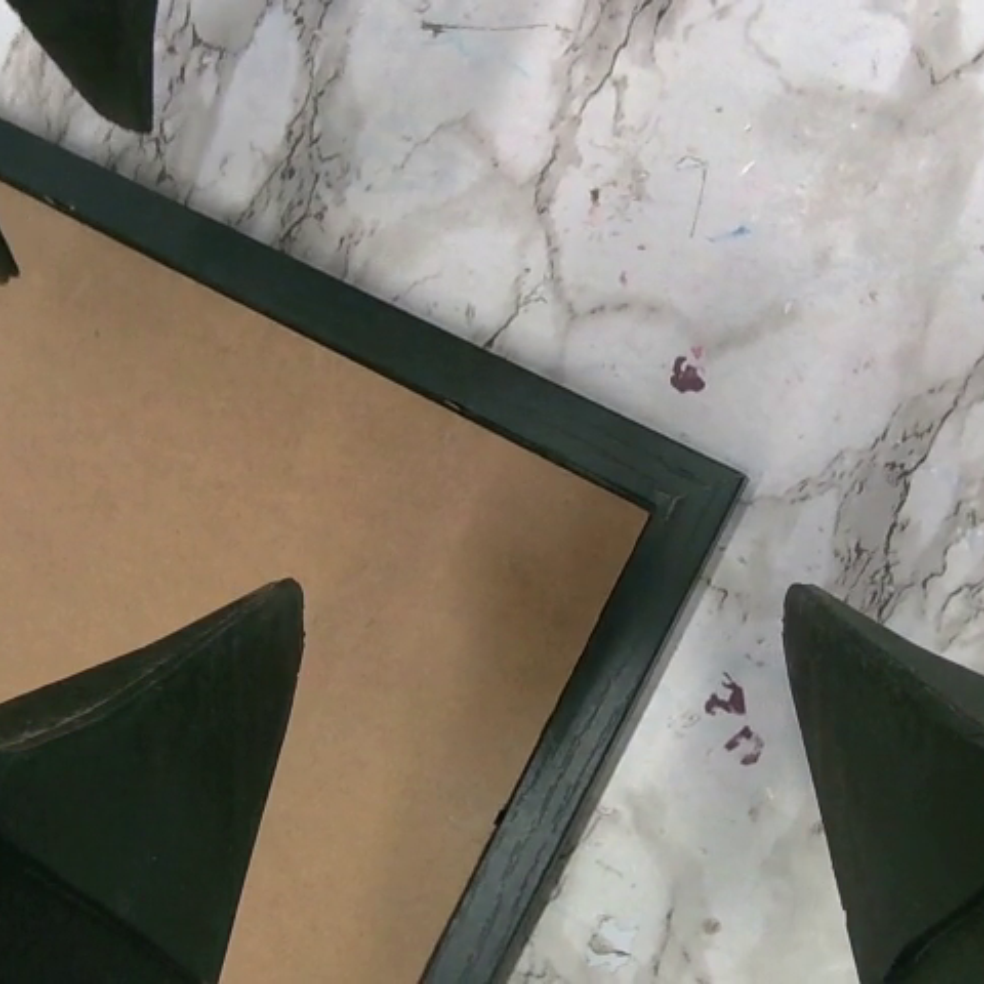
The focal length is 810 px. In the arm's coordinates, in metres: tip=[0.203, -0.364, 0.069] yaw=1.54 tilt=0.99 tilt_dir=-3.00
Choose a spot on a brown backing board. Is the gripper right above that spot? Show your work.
Brown backing board: at (142, 452)
Going straight down, the gripper lands at: (593, 597)
Gap right in the image ≈ -0.135 m
Gap up in the image ≈ 0.040 m
Image right, in the arm's axes = (cos(yaw), sin(yaw)) = (cos(1.54), sin(1.54)) = (0.031, 1.000)
Image up, in the arm's axes = (-sin(yaw), cos(yaw)) = (-1.000, 0.031)
Move = gap right · image right + gap up · image up = -0.135 · (0.031, 1.000) + 0.040 · (-1.000, 0.031) = (-0.044, -0.134) m
Target = tip + move = (0.203, -0.364) + (-0.044, -0.134) = (0.159, -0.498) m
Distance to move = √((-0.044)² + (-0.134)²) = 0.141 m
Lined up (within 0.02 m)? 0.141 ≥ 0.02, so no
